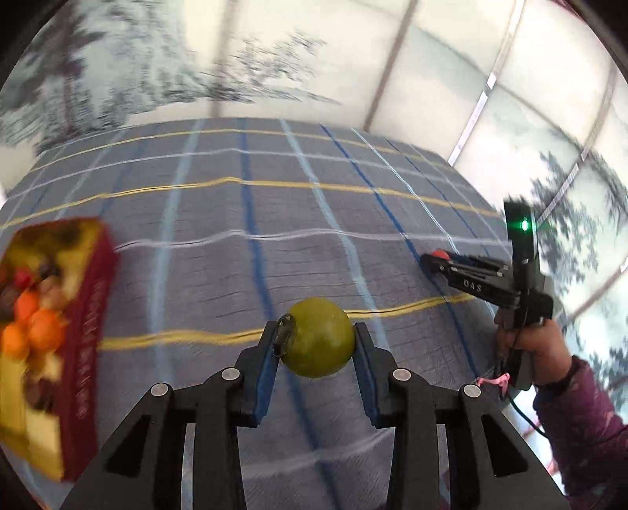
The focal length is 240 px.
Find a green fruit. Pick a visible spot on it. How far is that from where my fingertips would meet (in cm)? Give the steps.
Where the fingertips would meet: at (314, 328), depth ≈ 13.1 cm
Green fruit: at (314, 342), depth ≈ 10.1 cm
Forward = object depth - fingertip depth = 10.1 - 13.1 = -3.0 cm
Right of the fingertips ≈ 0.0 cm
Down from the fingertips ≈ -0.1 cm
Distance = sqrt(forward^2 + right^2 + down^2) = sqrt((-3.0)^2 + 0.0^2 + (-0.1)^2) = 3.0 cm
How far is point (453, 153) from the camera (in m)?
0.858
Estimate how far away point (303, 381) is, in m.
0.174
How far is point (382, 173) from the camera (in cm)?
45.0
